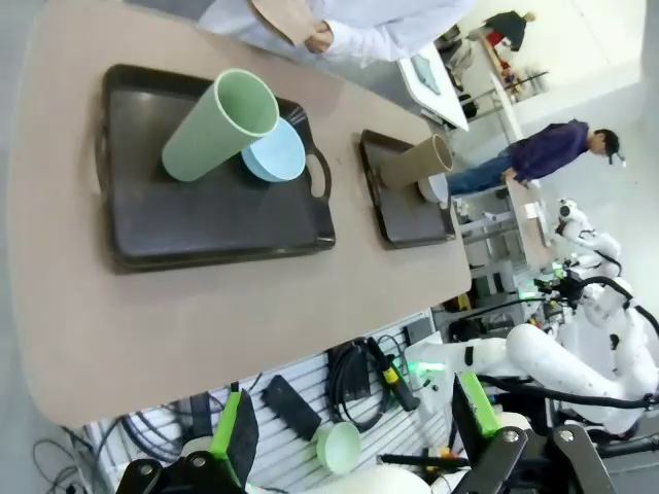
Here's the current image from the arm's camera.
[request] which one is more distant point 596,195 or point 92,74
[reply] point 596,195
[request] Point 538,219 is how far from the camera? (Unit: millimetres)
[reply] 2472
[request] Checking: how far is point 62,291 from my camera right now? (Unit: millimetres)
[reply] 332
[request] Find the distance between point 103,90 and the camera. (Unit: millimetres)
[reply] 399
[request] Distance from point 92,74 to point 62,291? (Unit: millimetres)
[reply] 289
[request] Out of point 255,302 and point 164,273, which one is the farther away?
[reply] point 255,302
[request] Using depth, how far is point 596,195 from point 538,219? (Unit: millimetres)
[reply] 2261
